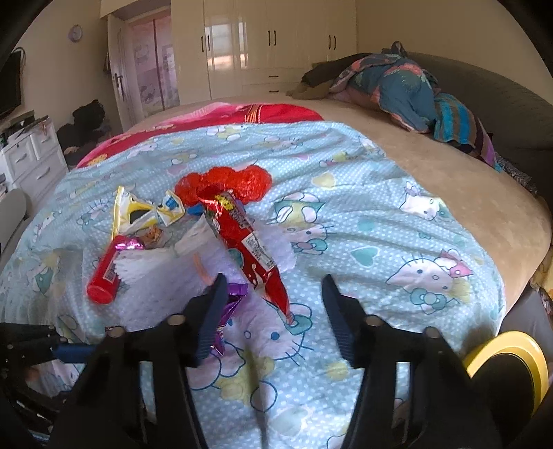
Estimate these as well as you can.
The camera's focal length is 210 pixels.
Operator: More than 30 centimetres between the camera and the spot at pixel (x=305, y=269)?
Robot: Nope.
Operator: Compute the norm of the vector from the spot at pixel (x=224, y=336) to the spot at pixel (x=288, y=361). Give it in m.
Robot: Straight line: 0.057 metres.
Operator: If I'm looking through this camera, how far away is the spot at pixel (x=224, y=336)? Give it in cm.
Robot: Looks like 15.0 centimetres.
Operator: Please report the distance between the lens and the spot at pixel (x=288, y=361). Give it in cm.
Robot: Approximately 12.3 centimetres.
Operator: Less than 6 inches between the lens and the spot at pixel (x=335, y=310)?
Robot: Yep.
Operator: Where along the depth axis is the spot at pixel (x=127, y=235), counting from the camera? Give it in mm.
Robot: 241 millimetres or so.
